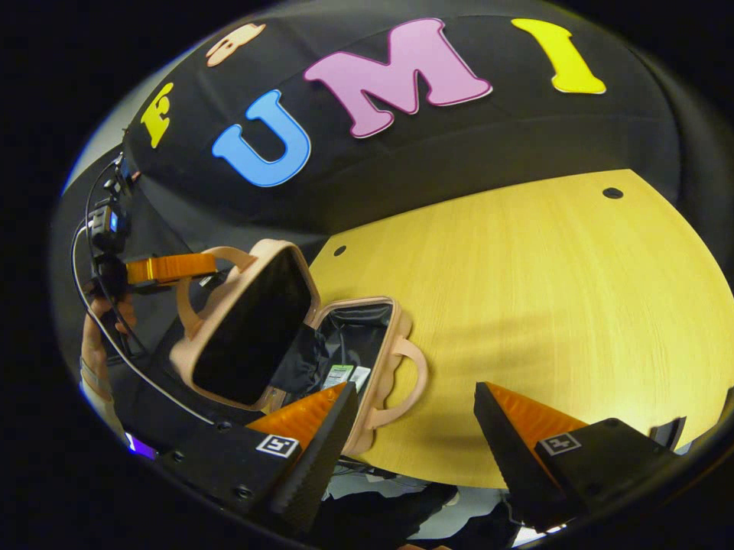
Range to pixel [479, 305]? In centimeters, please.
39.8 cm.
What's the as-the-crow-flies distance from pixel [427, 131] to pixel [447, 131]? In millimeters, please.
50 mm.
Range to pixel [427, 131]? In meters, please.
0.478 m.
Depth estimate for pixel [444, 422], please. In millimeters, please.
281 mm.
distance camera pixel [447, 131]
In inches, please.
18.2 in.
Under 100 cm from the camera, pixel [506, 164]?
Yes.
